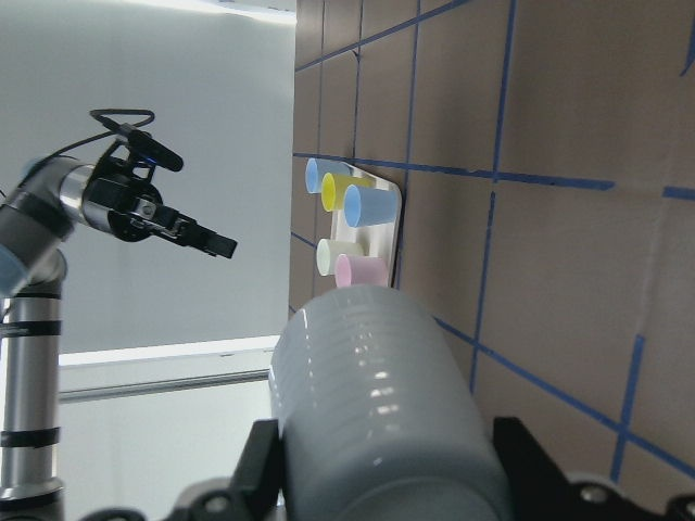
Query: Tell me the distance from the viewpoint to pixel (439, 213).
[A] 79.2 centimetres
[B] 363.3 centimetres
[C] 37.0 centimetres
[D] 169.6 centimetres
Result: A
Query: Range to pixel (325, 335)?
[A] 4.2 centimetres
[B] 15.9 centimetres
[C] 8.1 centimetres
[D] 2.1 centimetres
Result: B
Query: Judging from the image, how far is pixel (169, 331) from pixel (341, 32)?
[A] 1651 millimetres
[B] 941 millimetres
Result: A
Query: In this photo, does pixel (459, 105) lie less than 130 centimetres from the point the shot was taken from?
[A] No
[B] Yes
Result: B
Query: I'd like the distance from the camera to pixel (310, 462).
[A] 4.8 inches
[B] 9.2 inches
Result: A
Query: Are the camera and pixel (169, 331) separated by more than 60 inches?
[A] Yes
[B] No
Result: A
